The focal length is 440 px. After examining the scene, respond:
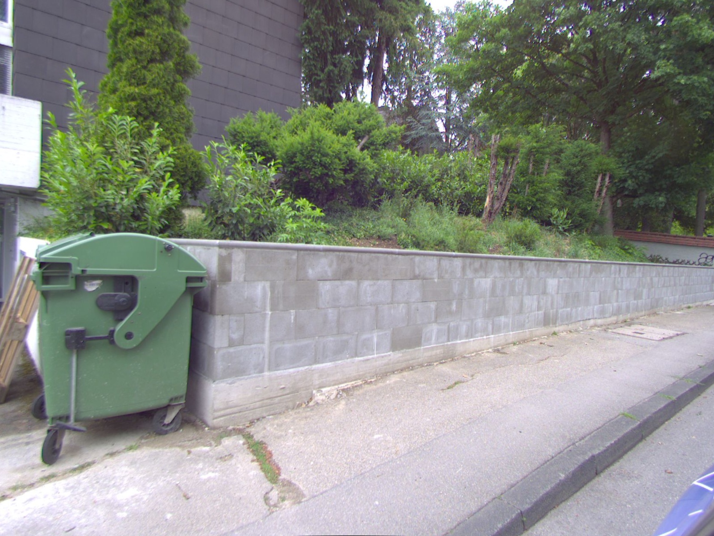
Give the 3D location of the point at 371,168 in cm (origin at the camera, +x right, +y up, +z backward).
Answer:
(26, 166, -765)

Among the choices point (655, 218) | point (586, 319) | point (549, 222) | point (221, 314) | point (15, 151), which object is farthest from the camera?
point (655, 218)

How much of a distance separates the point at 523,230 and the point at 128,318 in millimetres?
8319

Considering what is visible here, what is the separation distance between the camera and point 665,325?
28.6 ft

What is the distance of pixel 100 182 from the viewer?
4.49 m

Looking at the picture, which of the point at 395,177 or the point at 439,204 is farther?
the point at 439,204

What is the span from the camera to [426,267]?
507 centimetres

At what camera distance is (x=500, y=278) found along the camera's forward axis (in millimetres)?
6098

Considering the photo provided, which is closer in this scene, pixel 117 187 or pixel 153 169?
pixel 117 187

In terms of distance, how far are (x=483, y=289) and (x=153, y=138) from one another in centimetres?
434

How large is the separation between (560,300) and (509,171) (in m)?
4.15

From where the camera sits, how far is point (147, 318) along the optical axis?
297 centimetres

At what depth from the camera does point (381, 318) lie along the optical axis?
4578 millimetres

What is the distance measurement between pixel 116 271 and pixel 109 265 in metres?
0.06

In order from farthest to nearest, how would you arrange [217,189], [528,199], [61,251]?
[528,199]
[217,189]
[61,251]

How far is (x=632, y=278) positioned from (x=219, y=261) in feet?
30.7

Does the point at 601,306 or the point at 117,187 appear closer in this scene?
the point at 117,187

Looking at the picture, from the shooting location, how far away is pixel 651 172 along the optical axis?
54.2 feet

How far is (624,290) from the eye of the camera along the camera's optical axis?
30.5 feet

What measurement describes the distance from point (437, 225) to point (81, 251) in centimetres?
695

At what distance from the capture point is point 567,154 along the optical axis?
44.1 feet

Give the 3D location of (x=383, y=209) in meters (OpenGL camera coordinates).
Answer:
(0.46, 0.99, -7.81)

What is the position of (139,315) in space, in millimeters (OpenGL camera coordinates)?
(-1447, -303, -2942)
